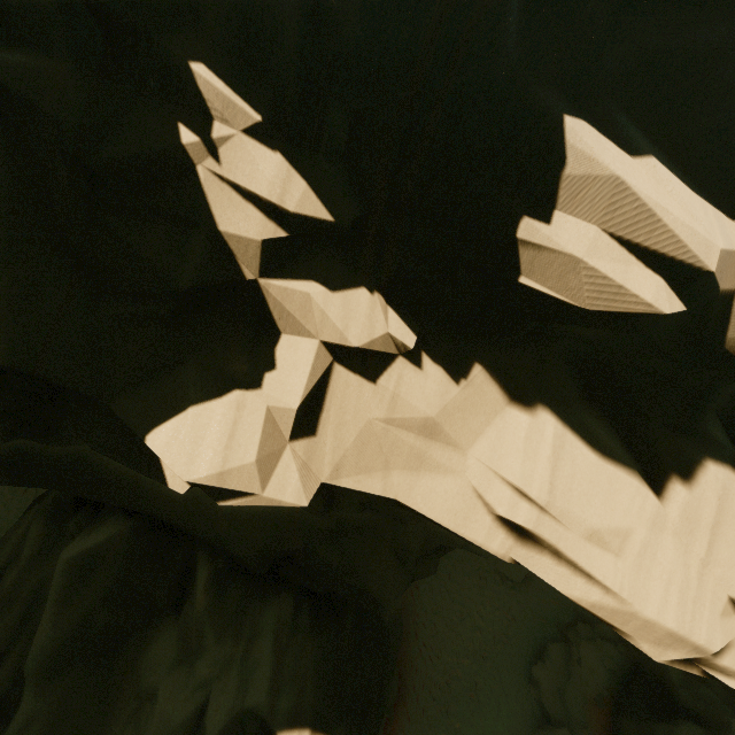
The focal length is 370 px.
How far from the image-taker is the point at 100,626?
310 inches

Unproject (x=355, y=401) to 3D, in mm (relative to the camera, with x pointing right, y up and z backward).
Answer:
(-169, -475, -5148)

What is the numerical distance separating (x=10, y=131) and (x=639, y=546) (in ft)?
33.2

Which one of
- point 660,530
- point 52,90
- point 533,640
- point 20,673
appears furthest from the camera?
point 533,640

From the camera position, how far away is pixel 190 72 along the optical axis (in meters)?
3.81

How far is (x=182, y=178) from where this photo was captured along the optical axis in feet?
13.4

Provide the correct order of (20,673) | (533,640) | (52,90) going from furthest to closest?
(533,640) > (20,673) > (52,90)

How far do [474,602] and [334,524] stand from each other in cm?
1397

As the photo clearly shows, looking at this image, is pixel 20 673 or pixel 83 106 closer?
pixel 83 106

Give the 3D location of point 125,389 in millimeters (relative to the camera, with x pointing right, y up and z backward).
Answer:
(-2940, -272, -4469)

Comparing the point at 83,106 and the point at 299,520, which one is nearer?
the point at 83,106

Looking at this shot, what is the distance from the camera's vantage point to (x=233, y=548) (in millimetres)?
8852

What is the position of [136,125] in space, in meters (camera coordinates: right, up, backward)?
(-2.47, 2.58, -3.93)

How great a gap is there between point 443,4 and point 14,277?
17.5 ft

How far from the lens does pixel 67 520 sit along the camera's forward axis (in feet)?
31.0

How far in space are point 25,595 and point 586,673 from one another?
22.2m

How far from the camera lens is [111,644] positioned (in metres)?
8.09

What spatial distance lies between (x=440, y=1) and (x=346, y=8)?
3.02 feet

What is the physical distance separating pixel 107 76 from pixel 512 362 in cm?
599

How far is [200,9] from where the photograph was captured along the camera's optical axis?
12.6 feet

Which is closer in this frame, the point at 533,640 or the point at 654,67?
the point at 654,67

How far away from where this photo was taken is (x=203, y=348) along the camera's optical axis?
4.67m

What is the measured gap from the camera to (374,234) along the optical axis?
15.8ft
